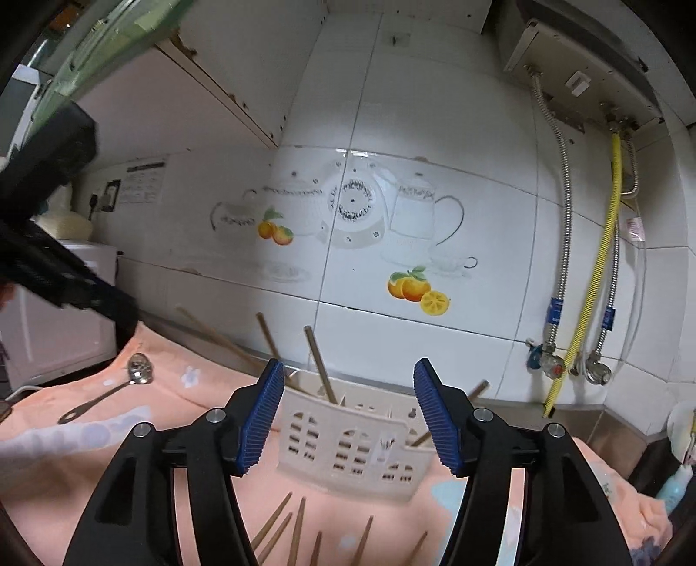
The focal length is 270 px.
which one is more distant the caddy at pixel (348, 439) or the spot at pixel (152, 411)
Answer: spot at pixel (152, 411)
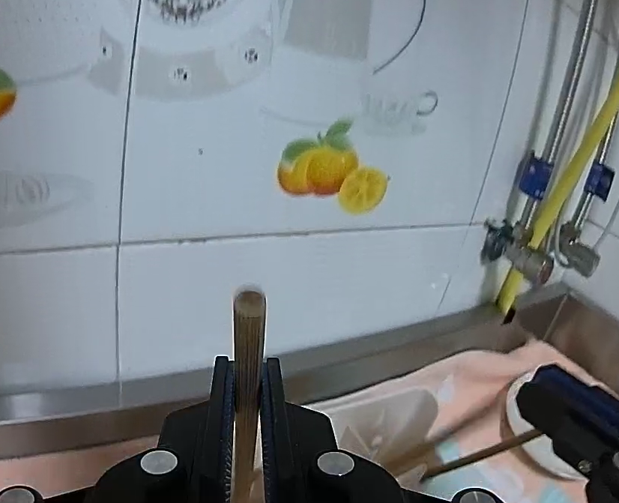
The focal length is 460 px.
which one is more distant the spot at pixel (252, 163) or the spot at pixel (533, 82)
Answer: spot at pixel (533, 82)
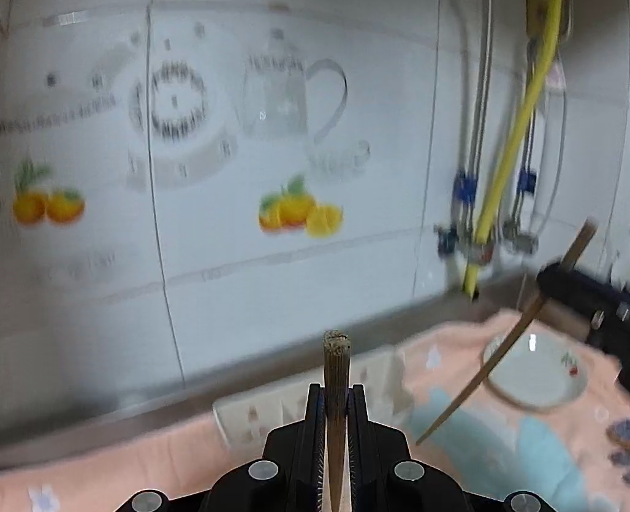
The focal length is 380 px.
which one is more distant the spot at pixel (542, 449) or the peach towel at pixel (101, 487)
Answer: spot at pixel (542, 449)
